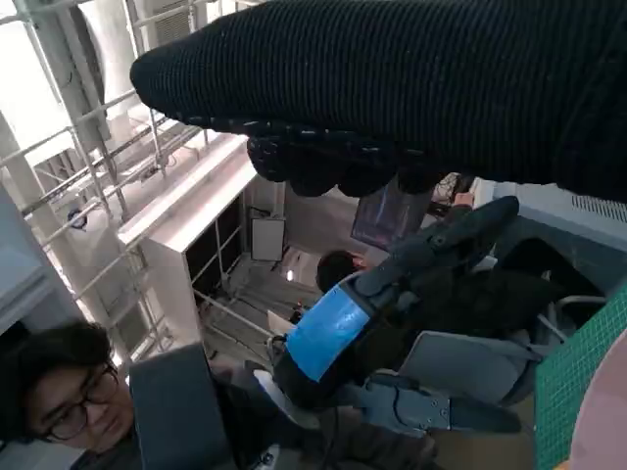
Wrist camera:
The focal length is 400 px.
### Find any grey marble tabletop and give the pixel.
No grey marble tabletop in view, so I can't say.

### What depth would a depth sensor at the camera report for the point at column 168, row 76? [meters]
0.084 m

### person visible? Return a boolean.
True

